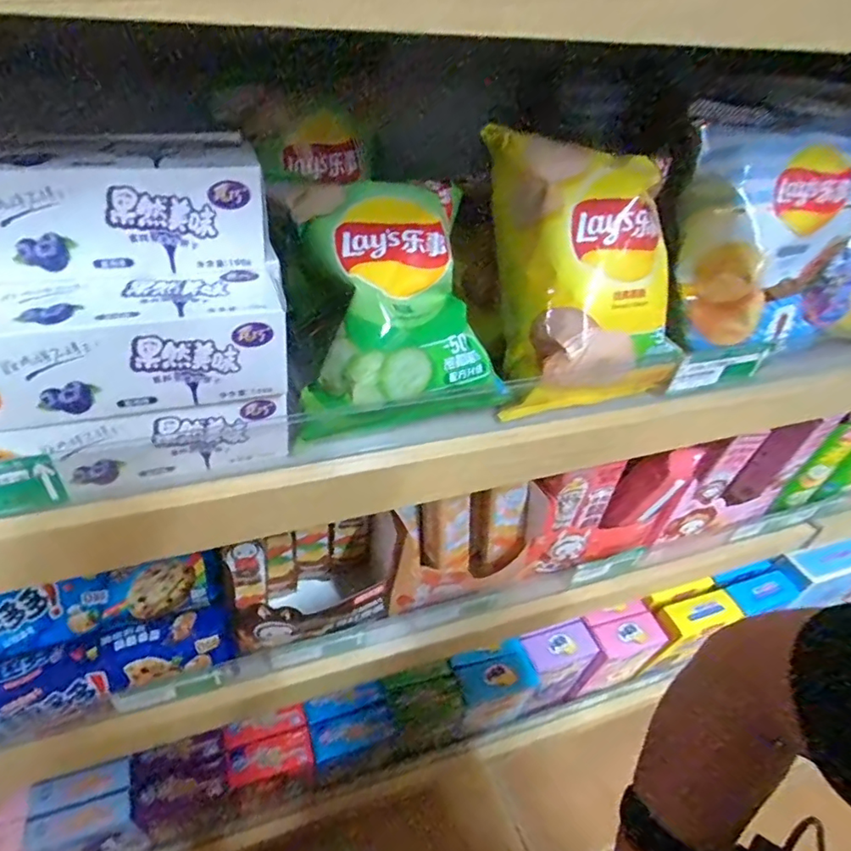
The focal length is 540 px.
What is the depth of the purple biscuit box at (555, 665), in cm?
73.6
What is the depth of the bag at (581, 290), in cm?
39.8
